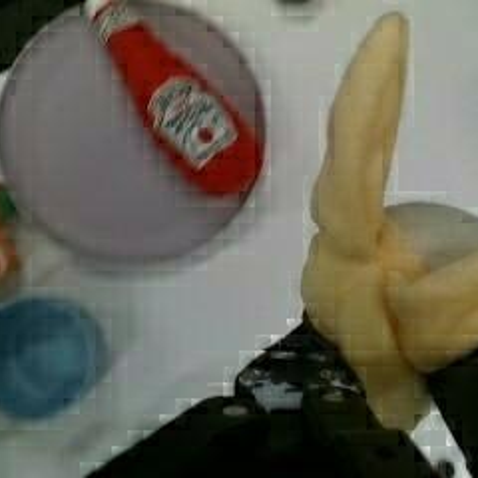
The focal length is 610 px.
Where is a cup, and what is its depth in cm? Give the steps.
Location: (36, 355)
Opposite edges: (12, 304), (63, 407)
Apparent span = sqrt((63 - 12)^2 + (407 - 304)^2) = 115 px
Actual span: about 10.1 cm
Depth = focal length * actual span / apparent span = 610 * 10.1 / 115 = 53.6 cm
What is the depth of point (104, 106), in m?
0.531
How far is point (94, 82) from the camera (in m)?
0.527
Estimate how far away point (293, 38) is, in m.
0.538
